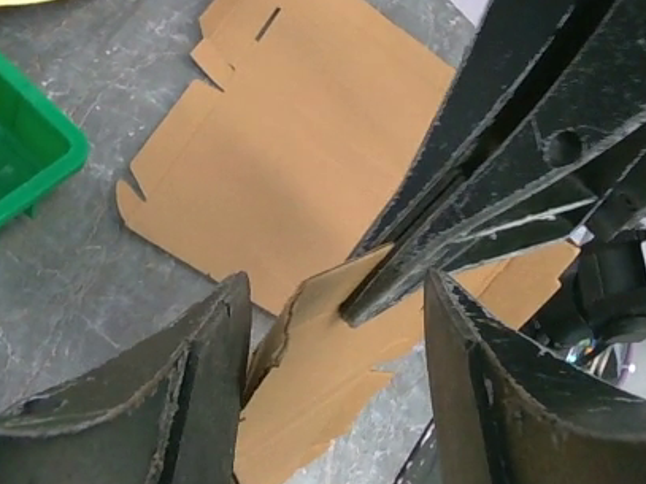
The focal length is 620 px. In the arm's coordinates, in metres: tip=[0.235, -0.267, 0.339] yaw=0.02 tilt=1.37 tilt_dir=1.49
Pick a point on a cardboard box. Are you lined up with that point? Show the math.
Cardboard box: pixel (265, 173)
Spot straight below the gripper: (318, 301)
Offset right in the picture: about 0.080 m, after correcting for the viewing angle (in raw pixels, the point is left of the landing spot)
Offset up in the picture: about 0.225 m
Picture right, in the arm's axes = (cos(yaw), sin(yaw)) = (cos(0.02), sin(0.02)) = (1.000, 0.020)
Picture up, in the arm's axes = (-sin(yaw), cos(yaw)) = (-0.020, 1.000)
Move = offset right * picture right + offset up * picture up = 0.080 * (1.000, 0.020) + 0.225 * (-0.020, 1.000) = (0.075, 0.227) m
Target = tip + move = (0.235, -0.267) + (0.075, 0.227) = (0.310, -0.040) m
Length of the move = sqrt(0.075^2 + 0.227^2) = 0.239 m
Lined up (within 0.02 m)? 0.239 >= 0.02, so no
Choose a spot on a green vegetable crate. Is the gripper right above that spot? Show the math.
Green vegetable crate: pixel (29, 146)
Spot straight below the gripper: (318, 301)
Offset right in the picture: about -0.103 m
Offset up in the picture: about 0.196 m
Picture right, in the arm's axes = (cos(yaw), sin(yaw)) = (cos(0.02), sin(0.02)) = (1.000, 0.020)
Picture up, in the arm's axes = (-sin(yaw), cos(yaw)) = (-0.020, 1.000)
Move = offset right * picture right + offset up * picture up = -0.103 * (1.000, 0.020) + 0.196 * (-0.020, 1.000) = (-0.107, 0.194) m
Target = tip + move = (0.235, -0.267) + (-0.107, 0.194) = (0.128, -0.073) m
Length of the move = sqrt((-0.107)^2 + 0.194^2) = 0.222 m
Lined up (within 0.02 m)? 0.222 >= 0.02, so no
